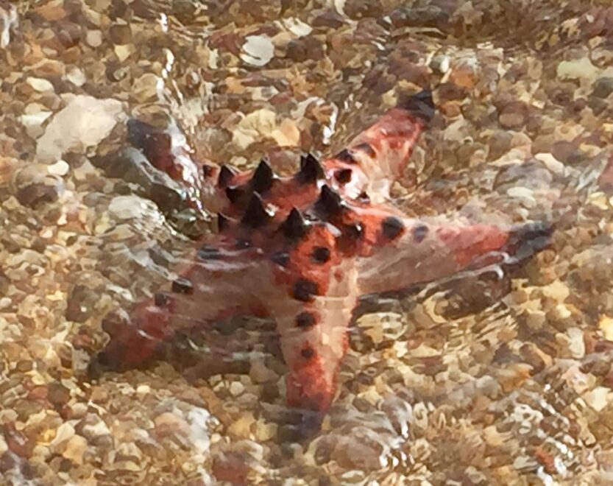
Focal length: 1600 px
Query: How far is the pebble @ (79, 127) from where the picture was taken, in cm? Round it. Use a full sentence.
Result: The pebble @ (79, 127) lies at roughly 70 cm from the camera.
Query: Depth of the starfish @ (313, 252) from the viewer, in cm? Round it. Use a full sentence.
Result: The starfish @ (313, 252) lies at roughly 60 cm from the camera.
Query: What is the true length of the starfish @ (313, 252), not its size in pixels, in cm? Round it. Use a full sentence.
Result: A ruler laid along the starfish @ (313, 252) would read about 18 cm.
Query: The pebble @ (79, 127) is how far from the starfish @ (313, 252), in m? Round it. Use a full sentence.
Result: The vector from the starfish @ (313, 252) to the pebble @ (79, 127) has a length of 0.16 m.
